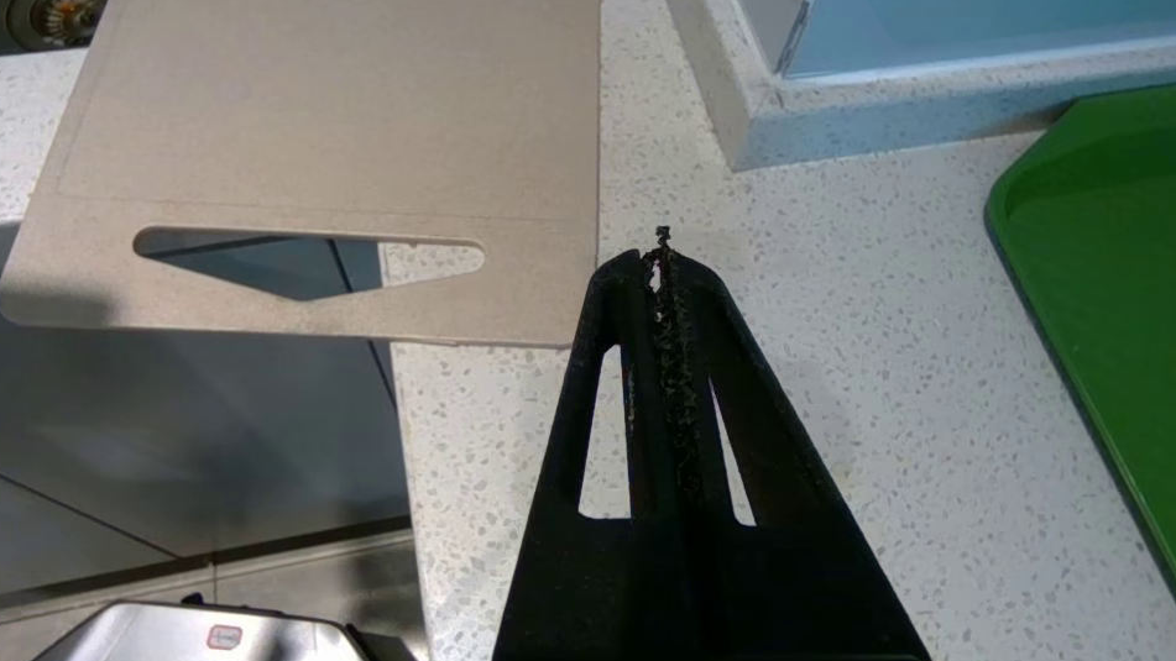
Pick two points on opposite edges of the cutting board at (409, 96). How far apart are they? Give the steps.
Real size ~ 25.6 cm
Edges: (77, 85), (597, 103)
Size in pixels = sqrt((597 - 77)**2 + (103 - 85)**2) = 520 px
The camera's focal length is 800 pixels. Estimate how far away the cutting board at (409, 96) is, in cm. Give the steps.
Depth = focal length * real size / size in pixels = 800 * 25.6 / 520 = 39.4 cm
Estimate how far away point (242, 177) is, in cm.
37.2
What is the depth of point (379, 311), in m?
0.350
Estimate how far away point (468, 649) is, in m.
0.290
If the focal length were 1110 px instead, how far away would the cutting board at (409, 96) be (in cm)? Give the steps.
Depth = focal length * real size / size in pixels = 1110 * 25.6 / 520 = 54.6 cm
